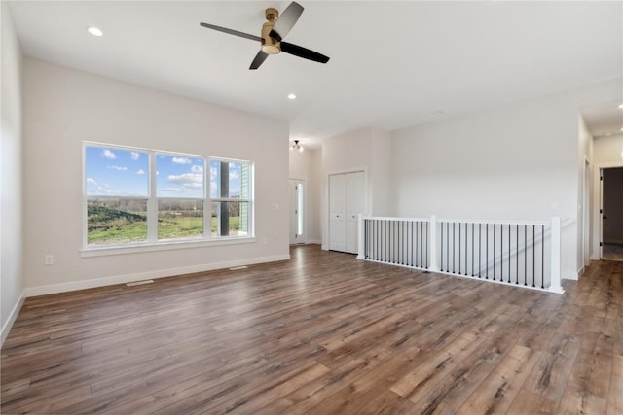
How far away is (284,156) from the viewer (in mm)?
6176

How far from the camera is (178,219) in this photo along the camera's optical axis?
4910 millimetres

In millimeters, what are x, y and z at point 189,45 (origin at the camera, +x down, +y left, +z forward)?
(-1898, 1427, 3287)

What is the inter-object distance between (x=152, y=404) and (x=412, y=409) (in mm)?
1507

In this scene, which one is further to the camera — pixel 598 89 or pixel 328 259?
pixel 328 259

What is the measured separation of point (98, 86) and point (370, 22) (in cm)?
384

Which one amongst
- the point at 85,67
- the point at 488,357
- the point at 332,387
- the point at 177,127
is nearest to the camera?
the point at 332,387

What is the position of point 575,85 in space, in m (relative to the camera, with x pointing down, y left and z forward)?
(-1.90, -4.09, 4.36)

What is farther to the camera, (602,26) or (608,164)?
(608,164)

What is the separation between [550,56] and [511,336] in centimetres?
343

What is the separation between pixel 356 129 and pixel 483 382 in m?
5.97

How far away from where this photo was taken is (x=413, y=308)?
3.18 meters

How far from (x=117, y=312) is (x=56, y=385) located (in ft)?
4.41

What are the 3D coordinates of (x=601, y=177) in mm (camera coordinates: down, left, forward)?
(-681, -6531, 6348)

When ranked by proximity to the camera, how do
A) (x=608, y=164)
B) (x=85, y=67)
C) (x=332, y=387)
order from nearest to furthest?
(x=332, y=387), (x=85, y=67), (x=608, y=164)

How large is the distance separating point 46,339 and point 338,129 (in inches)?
245

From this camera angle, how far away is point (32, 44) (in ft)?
10.7

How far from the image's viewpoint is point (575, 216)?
4516mm

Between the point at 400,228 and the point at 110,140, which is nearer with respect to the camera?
the point at 110,140

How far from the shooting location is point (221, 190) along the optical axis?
5.45 meters

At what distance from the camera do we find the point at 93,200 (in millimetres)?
4125

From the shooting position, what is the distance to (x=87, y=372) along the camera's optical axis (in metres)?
1.97

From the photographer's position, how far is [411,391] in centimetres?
177
